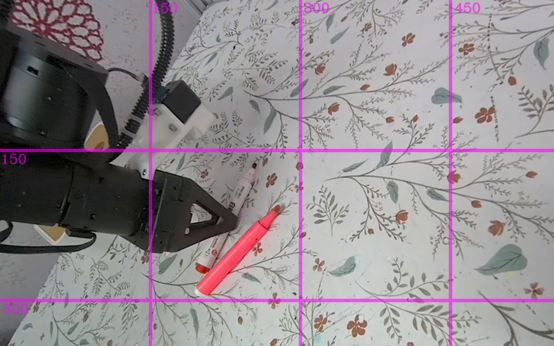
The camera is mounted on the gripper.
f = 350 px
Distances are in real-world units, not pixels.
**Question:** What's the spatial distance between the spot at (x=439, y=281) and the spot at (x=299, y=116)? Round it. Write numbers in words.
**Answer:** Twenty-six centimetres.

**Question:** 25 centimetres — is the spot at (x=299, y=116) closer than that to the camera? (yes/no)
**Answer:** No.

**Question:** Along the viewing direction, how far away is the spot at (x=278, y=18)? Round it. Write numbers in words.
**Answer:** Fifty-nine centimetres.

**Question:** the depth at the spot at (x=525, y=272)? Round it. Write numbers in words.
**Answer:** Twenty centimetres.

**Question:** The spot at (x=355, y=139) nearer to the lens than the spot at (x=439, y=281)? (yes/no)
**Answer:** No.

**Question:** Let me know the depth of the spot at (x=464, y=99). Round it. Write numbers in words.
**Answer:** Thirty centimetres.

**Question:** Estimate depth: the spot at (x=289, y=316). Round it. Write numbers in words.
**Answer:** Thirty-one centimetres.

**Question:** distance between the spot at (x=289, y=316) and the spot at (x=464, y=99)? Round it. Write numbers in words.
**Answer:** Twenty-four centimetres.

